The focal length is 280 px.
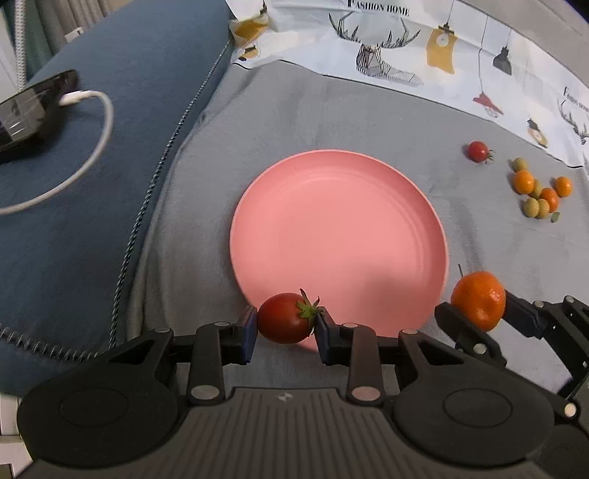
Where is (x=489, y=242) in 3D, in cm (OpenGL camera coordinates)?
(23.8, 0.5, -25.9)

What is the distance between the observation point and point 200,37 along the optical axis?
272 millimetres

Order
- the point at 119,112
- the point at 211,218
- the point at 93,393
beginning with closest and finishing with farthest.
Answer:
the point at 93,393 < the point at 119,112 < the point at 211,218

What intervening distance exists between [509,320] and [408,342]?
10.7cm

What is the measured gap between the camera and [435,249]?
9.30 inches

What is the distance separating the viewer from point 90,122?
14.5 cm

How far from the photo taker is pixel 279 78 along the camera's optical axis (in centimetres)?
35.2

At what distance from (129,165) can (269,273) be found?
154mm

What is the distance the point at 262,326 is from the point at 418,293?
0.16 metres

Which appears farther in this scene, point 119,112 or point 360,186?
point 360,186

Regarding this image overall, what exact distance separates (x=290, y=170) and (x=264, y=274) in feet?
0.35

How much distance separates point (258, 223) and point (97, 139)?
15.7cm

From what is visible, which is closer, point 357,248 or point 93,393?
point 93,393

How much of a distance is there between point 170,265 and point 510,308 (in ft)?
0.85

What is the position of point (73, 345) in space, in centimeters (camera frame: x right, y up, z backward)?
(-14.2, -6.6, -13.1)

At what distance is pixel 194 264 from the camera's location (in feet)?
0.76

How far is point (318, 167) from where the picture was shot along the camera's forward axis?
0.902ft

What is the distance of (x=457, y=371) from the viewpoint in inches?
2.43

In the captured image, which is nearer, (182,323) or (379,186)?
(182,323)

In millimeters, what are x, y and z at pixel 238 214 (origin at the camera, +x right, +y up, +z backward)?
(-43, 28, -237)

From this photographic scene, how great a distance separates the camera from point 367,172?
0.27 meters

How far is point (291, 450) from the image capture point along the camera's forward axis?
0.138 feet

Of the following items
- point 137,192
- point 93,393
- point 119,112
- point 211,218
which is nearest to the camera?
point 93,393
